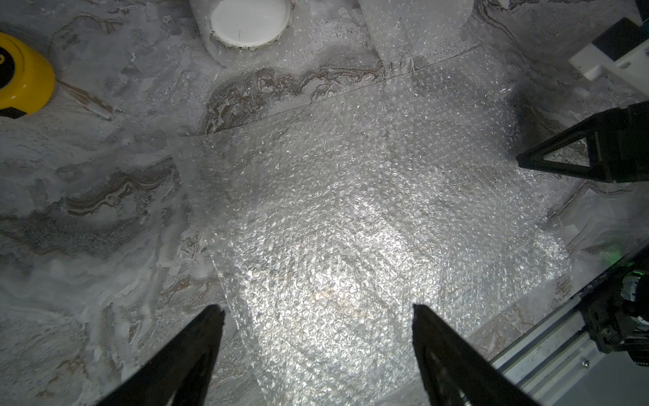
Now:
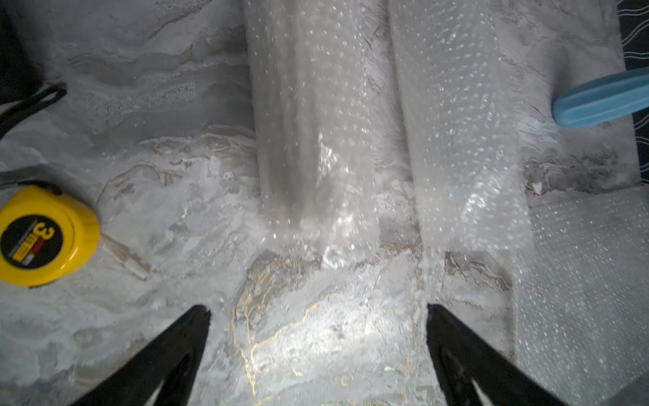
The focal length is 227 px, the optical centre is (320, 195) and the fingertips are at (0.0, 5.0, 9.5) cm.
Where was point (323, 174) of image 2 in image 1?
out of view
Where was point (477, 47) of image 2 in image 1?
out of view
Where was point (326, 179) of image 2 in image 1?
out of view
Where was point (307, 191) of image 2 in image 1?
out of view
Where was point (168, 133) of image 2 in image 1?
out of view
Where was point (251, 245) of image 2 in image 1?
[205, 81]
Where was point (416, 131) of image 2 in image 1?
out of view
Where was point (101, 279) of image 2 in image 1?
[69, 121]
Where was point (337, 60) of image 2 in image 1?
out of view
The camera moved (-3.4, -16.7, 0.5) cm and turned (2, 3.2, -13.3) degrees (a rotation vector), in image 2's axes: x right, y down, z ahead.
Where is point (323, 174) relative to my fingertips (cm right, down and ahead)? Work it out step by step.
Match in image 1: out of view, so can't triangulate
Depth ~ 14.9 cm
Right of the camera = (x - centre x) * depth / focal length = (323 - 320) * 14.9 / 227 = 0.2 cm
Down from the camera = (y - centre y) * depth / focal length = (174 - 195) * 14.9 / 227 = -1.4 cm
From the fingertips = (right, down, depth) - fingertips = (0.2, -1.4, 14.9) - (0.0, 5.0, 9.5) = (0.2, -6.4, 5.4) cm
Between the fingers? no
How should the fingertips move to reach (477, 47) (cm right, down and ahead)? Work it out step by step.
Match in image 1: out of view, so can't triangulate
Depth ~ 20.8 cm
Right of the camera ~ 14.4 cm
Down from the camera ~ -12.7 cm
From the fingertips = (right, down, depth) - fingertips = (14.4, -12.7, 20.8) - (0.0, 5.0, 9.5) = (14.4, -17.7, 11.3) cm
Between the fingers? no
